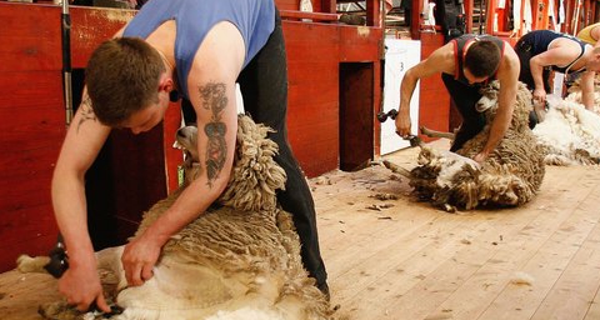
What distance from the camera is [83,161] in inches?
62.8

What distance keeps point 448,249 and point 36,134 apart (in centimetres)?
222

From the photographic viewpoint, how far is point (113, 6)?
9.77ft

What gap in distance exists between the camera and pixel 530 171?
3706 mm

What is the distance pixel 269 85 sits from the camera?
6.63ft

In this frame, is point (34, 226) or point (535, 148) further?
point (535, 148)

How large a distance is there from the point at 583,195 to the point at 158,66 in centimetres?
361

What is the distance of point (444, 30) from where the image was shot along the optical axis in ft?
21.6

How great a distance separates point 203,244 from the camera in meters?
1.64

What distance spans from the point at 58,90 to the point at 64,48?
0.73 feet

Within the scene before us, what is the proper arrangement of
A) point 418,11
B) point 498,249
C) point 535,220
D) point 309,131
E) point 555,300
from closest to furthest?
point 555,300
point 498,249
point 535,220
point 309,131
point 418,11

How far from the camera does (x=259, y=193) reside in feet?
5.91

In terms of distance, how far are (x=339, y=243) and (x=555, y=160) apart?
10.1ft

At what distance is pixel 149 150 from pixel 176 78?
1660 millimetres

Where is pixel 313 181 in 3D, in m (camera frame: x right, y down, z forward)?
(0.11, 0.18, 4.43)

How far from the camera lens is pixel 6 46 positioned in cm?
238

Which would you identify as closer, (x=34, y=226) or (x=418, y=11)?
(x=34, y=226)

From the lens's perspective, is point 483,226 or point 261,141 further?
point 483,226

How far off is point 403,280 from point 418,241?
1.91 ft

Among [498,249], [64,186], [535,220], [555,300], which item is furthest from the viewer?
[535,220]

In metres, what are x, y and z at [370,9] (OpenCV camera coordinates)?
(0.70, -1.50, 5.25)

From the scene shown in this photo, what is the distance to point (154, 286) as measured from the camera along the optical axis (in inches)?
62.0

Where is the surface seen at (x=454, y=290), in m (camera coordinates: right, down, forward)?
(0.69, 0.58, 2.35)
